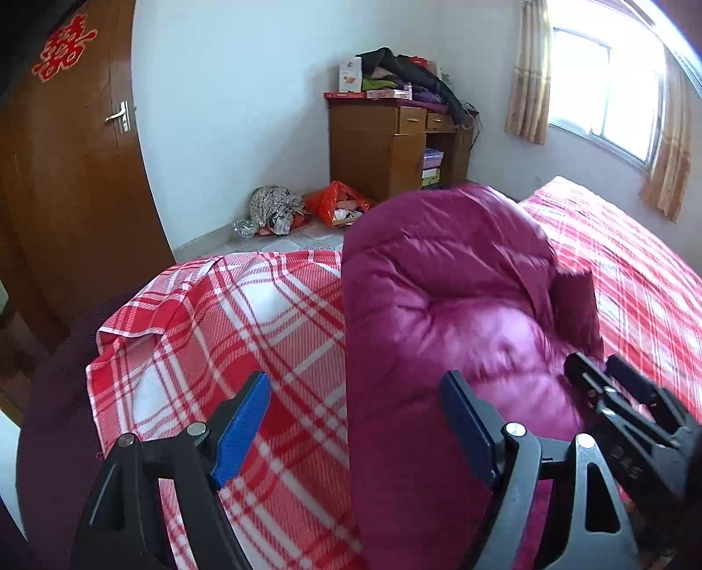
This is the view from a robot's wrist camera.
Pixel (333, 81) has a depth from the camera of 132 cm.
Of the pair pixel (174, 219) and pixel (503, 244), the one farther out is pixel (174, 219).
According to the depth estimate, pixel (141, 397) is 18 cm from the camera.
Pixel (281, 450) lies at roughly 16 cm from the camera.
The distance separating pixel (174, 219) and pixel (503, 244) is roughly 157 cm.
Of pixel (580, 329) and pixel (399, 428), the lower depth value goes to pixel (399, 428).
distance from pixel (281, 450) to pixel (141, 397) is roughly 15 cm
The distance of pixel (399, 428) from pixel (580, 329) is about 18 cm.
